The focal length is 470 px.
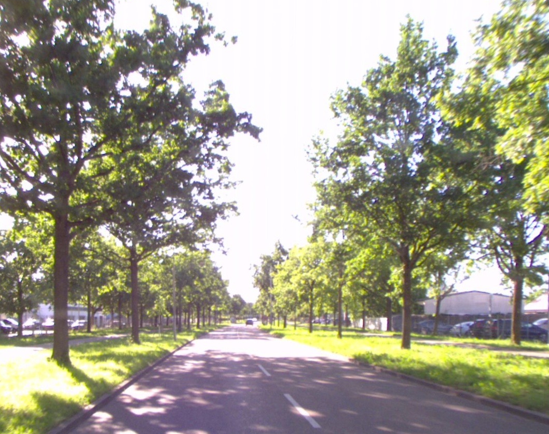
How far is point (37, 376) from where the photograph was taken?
11.1m

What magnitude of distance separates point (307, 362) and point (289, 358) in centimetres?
95

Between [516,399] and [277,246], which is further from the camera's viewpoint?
[277,246]

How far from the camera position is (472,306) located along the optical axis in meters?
63.9

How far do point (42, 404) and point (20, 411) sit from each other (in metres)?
0.45

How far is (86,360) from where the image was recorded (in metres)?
15.0

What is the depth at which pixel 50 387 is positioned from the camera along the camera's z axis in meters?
9.49

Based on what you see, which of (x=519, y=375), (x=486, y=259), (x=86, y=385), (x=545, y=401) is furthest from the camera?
(x=486, y=259)

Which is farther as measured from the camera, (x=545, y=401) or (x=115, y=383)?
(x=115, y=383)

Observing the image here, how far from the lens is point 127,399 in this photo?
9.16m

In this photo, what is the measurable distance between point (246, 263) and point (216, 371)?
182ft

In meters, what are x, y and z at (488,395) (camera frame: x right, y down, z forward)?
(4.20, 3.54, 9.49)

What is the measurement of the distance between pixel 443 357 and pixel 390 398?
8845mm

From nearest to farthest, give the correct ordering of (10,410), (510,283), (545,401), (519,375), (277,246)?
1. (10,410)
2. (545,401)
3. (519,375)
4. (510,283)
5. (277,246)

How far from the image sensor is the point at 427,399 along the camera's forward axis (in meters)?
9.72

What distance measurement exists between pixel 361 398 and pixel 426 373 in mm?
3536

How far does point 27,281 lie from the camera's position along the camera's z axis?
3669 centimetres

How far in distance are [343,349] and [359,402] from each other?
40.6 feet

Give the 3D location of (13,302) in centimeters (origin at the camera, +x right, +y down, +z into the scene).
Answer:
(-2166, 679, 3620)

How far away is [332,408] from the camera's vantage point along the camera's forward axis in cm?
824

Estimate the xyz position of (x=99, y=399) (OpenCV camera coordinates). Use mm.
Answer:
(-3429, 3499, 8397)

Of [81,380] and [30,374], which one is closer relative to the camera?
[81,380]

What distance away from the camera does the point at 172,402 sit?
883 cm
